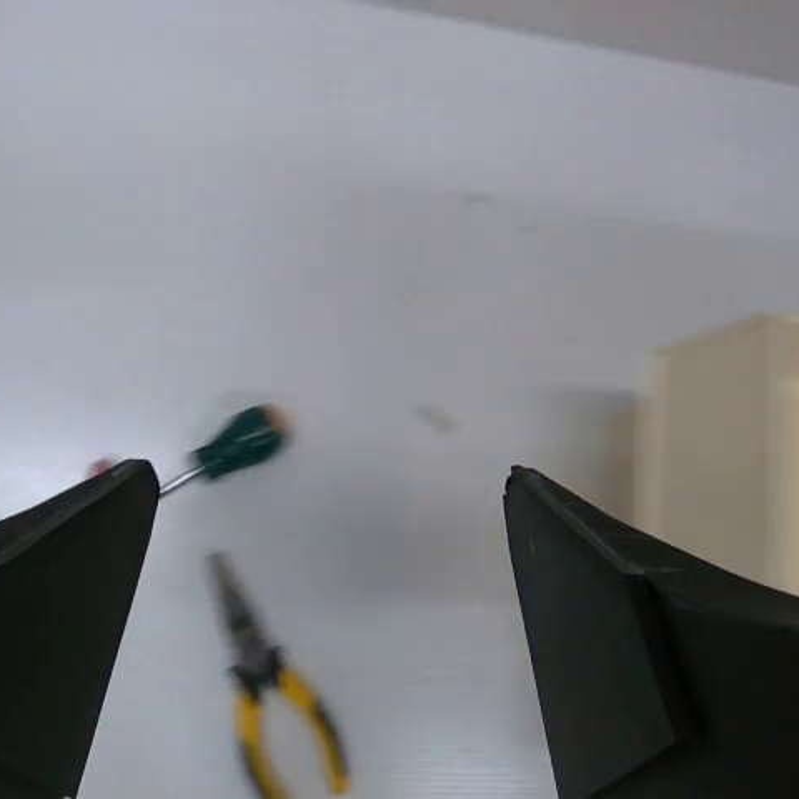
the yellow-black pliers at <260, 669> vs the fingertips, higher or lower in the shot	lower
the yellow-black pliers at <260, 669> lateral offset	left 0.050 meters
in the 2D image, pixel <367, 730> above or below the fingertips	below
